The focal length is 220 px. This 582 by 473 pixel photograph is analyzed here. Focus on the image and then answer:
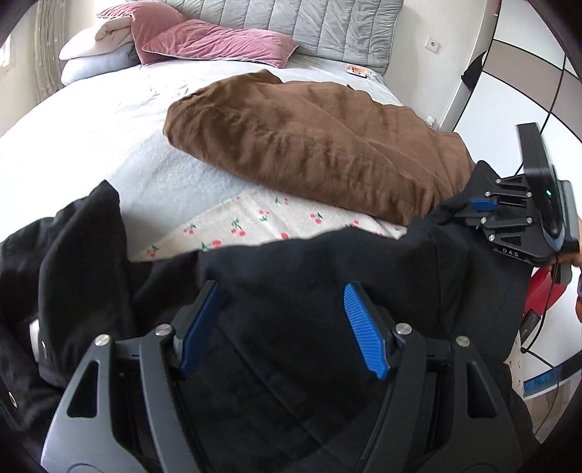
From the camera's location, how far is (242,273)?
14.2 cm

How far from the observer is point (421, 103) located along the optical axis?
119.4 centimetres

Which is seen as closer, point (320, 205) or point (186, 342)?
point (186, 342)

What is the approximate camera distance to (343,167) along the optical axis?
0.24 meters

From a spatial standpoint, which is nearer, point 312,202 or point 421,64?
point 312,202

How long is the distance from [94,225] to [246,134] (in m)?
0.18

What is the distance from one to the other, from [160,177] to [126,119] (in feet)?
0.81

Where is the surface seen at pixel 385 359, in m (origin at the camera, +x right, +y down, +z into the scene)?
(0.034, 0.044, 0.060)

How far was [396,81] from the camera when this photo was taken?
1.10m

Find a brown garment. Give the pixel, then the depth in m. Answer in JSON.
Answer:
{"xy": [309, 145], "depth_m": 0.247}

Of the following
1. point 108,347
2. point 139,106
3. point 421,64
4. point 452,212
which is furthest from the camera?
point 421,64

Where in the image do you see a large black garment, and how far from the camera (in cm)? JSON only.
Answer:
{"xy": [291, 291], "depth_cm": 13.4}

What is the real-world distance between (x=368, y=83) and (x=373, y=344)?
3.591ft

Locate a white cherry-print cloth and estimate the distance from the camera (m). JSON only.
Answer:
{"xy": [254, 226], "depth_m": 0.215}

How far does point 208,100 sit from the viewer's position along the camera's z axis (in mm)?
237

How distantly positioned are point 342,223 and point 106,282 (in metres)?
0.23

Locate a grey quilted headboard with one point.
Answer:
(309, 21)

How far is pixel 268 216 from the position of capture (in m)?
0.23

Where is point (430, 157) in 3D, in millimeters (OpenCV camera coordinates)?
(236, -115, 291)

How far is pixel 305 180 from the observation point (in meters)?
0.23

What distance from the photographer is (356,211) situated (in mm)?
248
